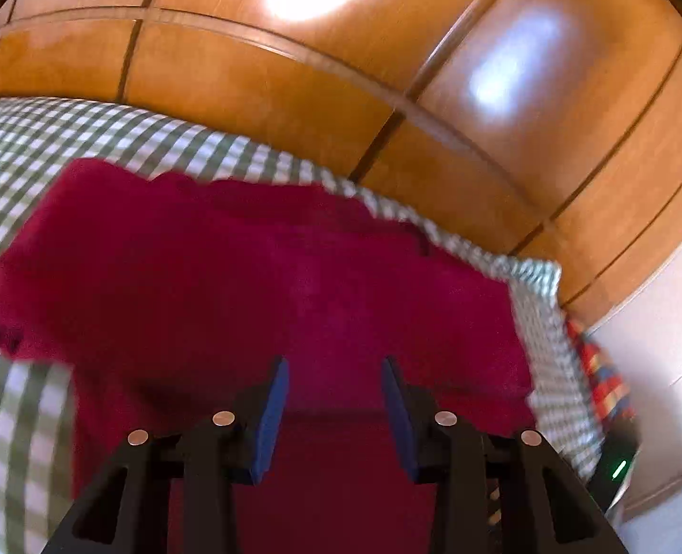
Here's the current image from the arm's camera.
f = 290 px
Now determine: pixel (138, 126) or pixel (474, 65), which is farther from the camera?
Pixel (474, 65)
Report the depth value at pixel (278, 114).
0.339 metres
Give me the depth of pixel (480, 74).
0.296 metres
